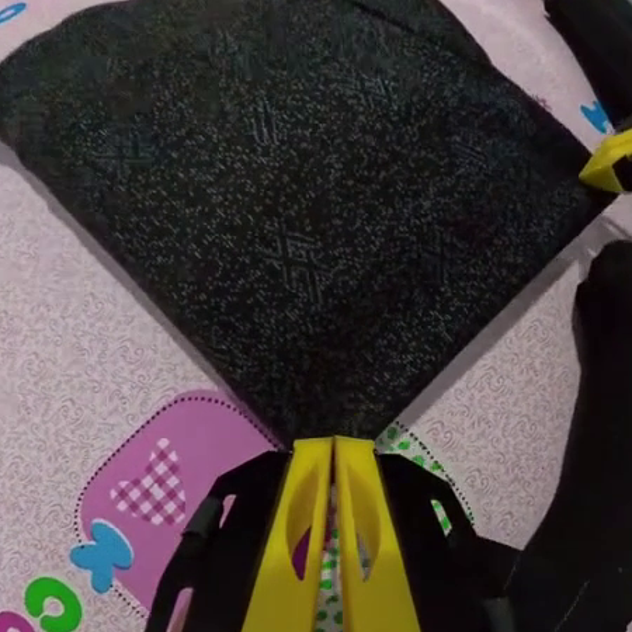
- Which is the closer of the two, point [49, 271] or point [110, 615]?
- point [110, 615]
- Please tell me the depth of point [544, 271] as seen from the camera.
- 0.268m
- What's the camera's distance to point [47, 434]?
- 0.203m
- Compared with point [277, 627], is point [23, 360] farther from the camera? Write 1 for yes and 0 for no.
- 1
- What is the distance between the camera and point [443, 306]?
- 0.202m
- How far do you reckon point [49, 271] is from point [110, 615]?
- 0.227m
